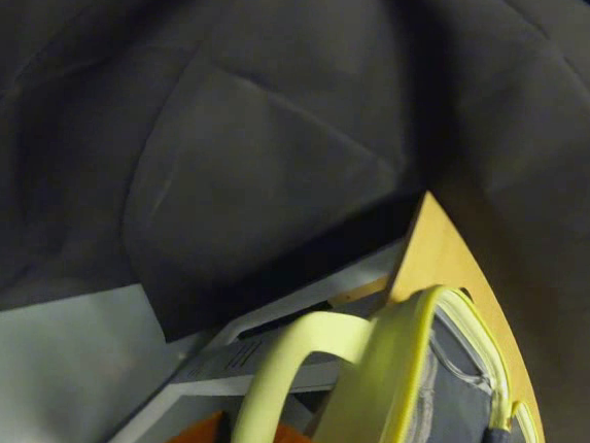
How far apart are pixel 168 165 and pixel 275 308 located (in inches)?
19.02

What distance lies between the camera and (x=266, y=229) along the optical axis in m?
0.63

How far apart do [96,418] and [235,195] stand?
0.75m

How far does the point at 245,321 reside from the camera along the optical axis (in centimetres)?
86.0

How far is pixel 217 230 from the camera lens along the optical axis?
24.73 inches

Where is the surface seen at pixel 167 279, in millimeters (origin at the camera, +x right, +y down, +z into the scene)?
(-307, 153, 738)

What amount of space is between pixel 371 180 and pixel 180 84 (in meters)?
0.35

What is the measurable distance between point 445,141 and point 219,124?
0.34 meters

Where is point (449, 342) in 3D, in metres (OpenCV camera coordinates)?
(0.139, 0.110, 0.247)

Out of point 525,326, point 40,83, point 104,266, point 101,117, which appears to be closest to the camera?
point 40,83

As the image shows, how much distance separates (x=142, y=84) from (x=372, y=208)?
0.44 m

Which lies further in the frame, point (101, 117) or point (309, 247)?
point (309, 247)

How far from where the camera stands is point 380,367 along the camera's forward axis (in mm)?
144

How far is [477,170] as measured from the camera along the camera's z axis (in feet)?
1.46

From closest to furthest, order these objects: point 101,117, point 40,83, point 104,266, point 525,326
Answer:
point 40,83, point 101,117, point 525,326, point 104,266

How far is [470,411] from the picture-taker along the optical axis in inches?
9.12

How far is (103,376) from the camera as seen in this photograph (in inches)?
26.86

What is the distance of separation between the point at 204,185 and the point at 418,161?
1.196 feet

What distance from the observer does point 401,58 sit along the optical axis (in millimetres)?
392

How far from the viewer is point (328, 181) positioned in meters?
0.56

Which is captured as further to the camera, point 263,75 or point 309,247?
point 309,247

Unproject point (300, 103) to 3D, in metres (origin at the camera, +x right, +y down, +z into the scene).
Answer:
(0.013, -0.197, 0.456)

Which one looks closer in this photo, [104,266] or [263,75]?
[263,75]
